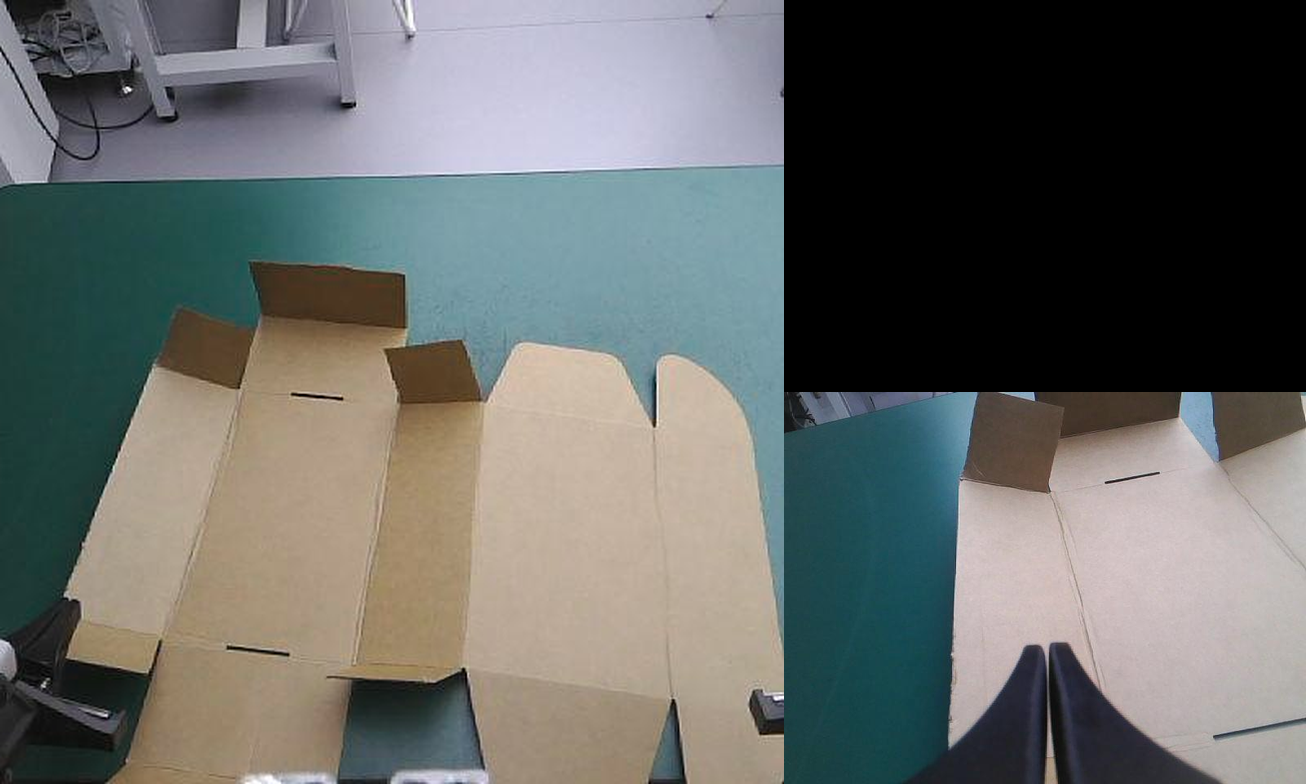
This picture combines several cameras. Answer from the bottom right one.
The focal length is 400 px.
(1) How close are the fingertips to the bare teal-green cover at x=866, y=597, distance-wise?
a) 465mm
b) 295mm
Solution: b)
